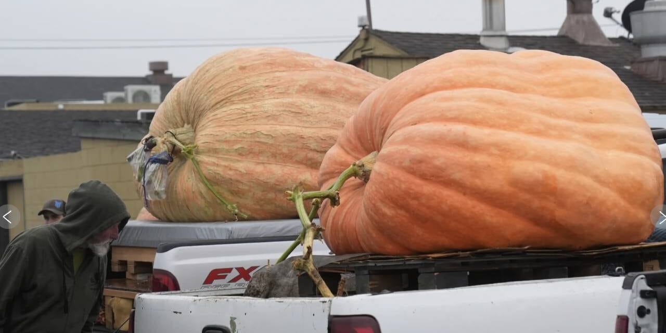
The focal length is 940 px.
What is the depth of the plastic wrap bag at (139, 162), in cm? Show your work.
Opposite edges: (142, 144), (138, 180)
Physical size ≈ 25.2 cm
Size in the image = √((142 - 138)² + (180 - 144)²) = 36 px
Depth = focal length · physical size / size in the image = 940 · 25.2 / 36 = 658.0 cm
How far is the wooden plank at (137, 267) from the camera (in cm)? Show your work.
Opposite edges: (126, 267), (152, 268)
Physical size ≈ 16.5 cm
Size in the image = √((152 - 126)² + (268 - 267)²) = 26 px
Depth = focal length · physical size / size in the image = 940 · 16.5 / 26 = 596.5 cm
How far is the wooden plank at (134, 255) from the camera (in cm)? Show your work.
Opposite edges: (112, 253), (155, 255)
Physical size ≈ 27.7 cm
Size in the image = √((155 - 112)² + (255 - 253)²) = 43 px
Depth = focal length · physical size / size in the image = 940 · 27.7 / 43 = 605.5 cm
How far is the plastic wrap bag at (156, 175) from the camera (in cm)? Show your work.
Opposite edges: (160, 152), (151, 200)
Physical size ≈ 33.1 cm
Size in the image = √((160 - 151)² + (200 - 152)²) = 49 px
Depth = focal length · physical size / size in the image = 940 · 33.1 / 49 = 635.0 cm
